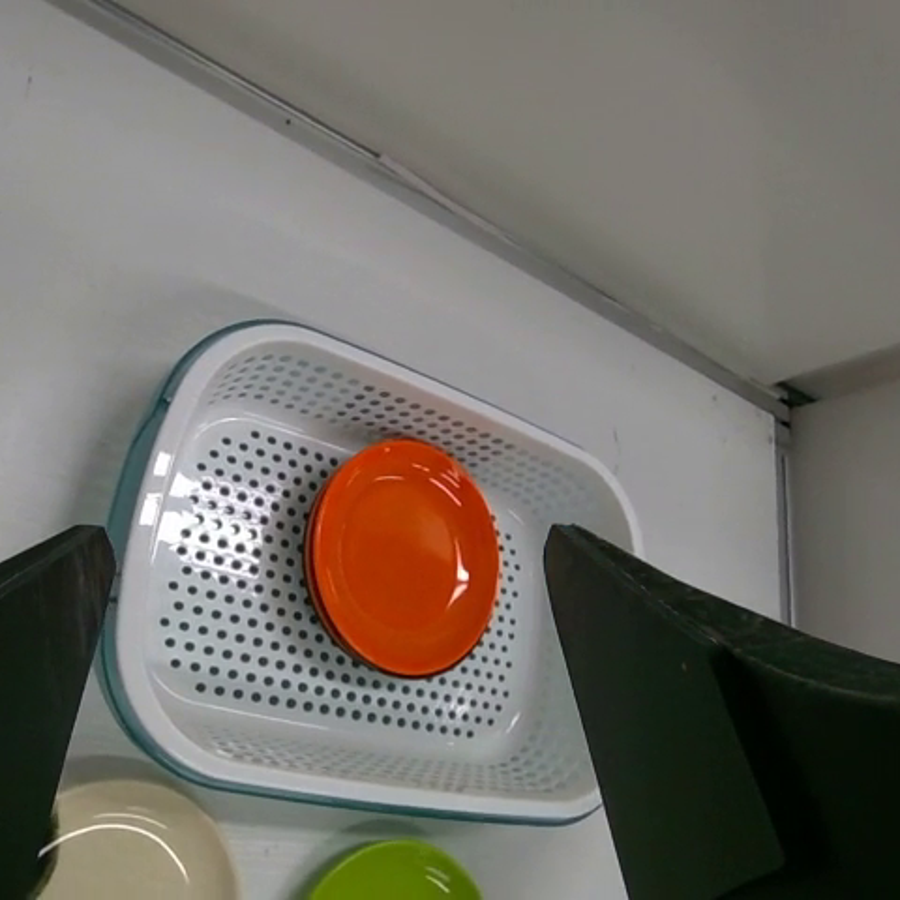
are my fingertips left of the white perforated bin at column 229, row 683?
1. No
2. Yes
Answer: 1
Based on the image, should the gripper go left or right to approach the orange plate at column 400, row 542?
1. right
2. left
Answer: 1
Based on the image, should the gripper go left or right to retreat from the lime green plate at column 396, row 870?
1. right
2. left
Answer: 2
Choose down or up: on screen, which way is the lime green plate at column 396, row 870 from the orange plate at column 400, row 542?
1. down
2. up
Answer: 1
If the white perforated bin at column 229, row 683 were slid to the lime green plate at column 396, row 870, which way would it move in the image, down or up?
1. up
2. down
Answer: 2
